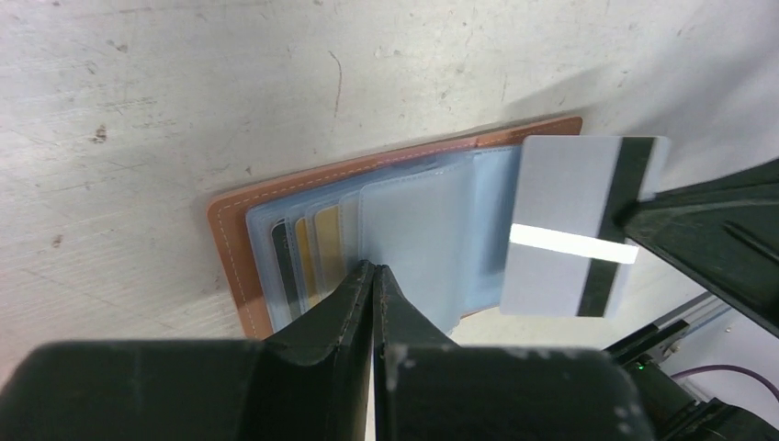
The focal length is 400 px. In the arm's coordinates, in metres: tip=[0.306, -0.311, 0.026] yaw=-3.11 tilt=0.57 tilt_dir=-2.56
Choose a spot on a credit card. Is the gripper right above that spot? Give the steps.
Credit card: pixel (279, 229)
Spot straight below the gripper: (356, 247)
Offset right in the image: about -0.029 m
Offset up in the image: about 0.024 m
Image right, in the arm's axes = (cos(yaw), sin(yaw)) = (cos(-3.11), sin(-3.11)) = (-1.000, -0.032)
Image up, in the arm's axes = (-sin(yaw), cos(yaw)) = (0.032, -1.000)
Move = offset right * image right + offset up * image up = -0.029 * (-1.000, -0.032) + 0.024 * (0.032, -1.000) = (0.030, -0.023) m
Target = tip + move = (0.306, -0.311) + (0.030, -0.023) = (0.336, -0.334) m
Length of the move = sqrt(0.030^2 + (-0.023)^2) = 0.038 m
Lined up (within 0.02 m)? 0.038 >= 0.02, so no
